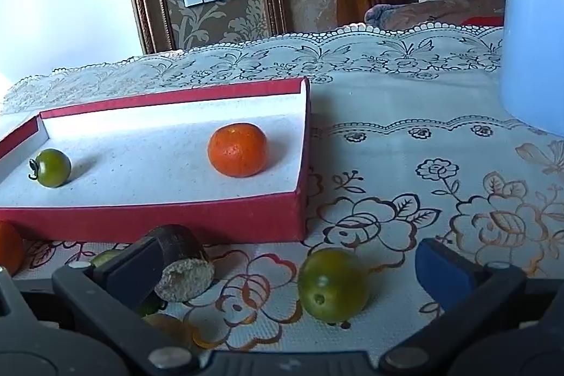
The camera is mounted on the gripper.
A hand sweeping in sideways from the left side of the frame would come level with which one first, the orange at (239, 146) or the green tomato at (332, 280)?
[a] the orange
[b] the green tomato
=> a
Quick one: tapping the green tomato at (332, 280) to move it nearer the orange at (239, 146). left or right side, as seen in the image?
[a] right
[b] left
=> a
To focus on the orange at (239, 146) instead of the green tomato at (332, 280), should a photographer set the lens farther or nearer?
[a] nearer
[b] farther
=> b
